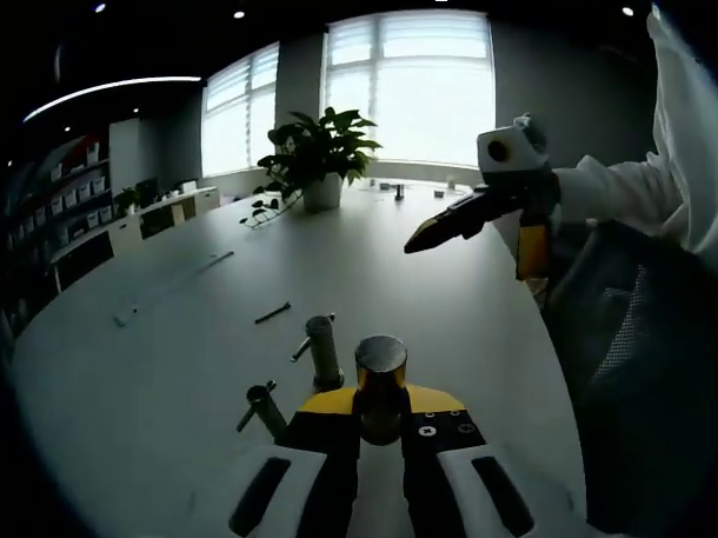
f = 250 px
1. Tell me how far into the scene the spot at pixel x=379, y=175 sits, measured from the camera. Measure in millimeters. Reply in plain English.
Measured from the camera, the spot at pixel x=379, y=175 is 2366 millimeters away.
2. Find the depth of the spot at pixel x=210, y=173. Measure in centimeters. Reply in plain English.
The z-distance from the camera to the spot at pixel x=210, y=173 is 334.7 centimeters.
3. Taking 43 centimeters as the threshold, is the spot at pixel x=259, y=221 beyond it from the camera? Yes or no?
yes
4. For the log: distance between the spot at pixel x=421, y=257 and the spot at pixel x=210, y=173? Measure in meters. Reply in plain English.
The direct distance between the spot at pixel x=421, y=257 and the spot at pixel x=210, y=173 works out to 4.182 meters.
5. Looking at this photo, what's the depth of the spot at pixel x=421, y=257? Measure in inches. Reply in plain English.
Measured from the camera, the spot at pixel x=421, y=257 is 17.3 inches away.
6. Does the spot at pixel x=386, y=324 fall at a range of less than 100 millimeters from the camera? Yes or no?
no
